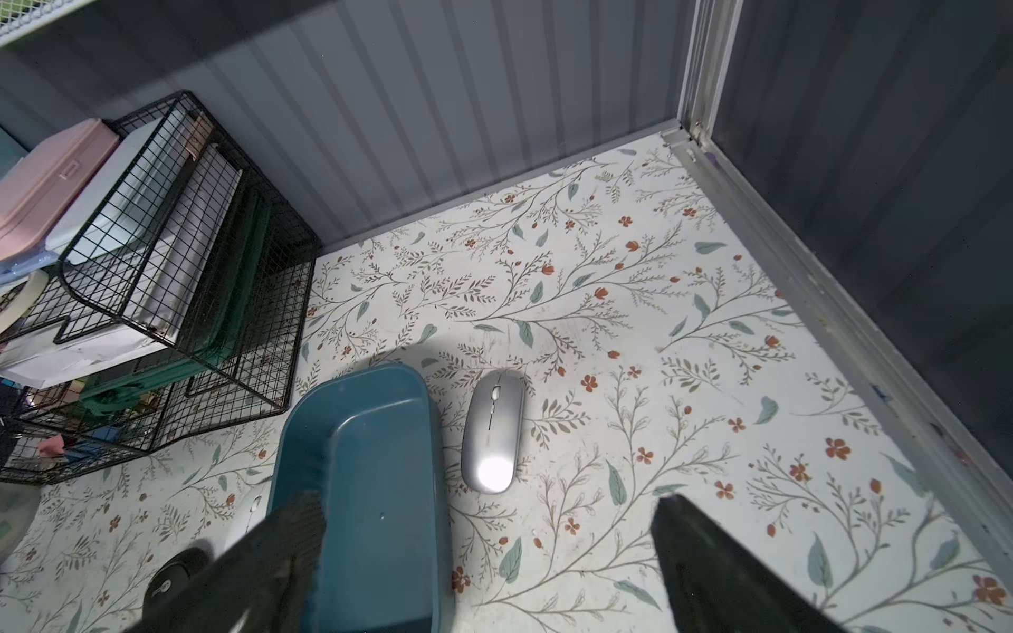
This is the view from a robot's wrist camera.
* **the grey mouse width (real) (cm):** 5.6
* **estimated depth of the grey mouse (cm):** 35.0
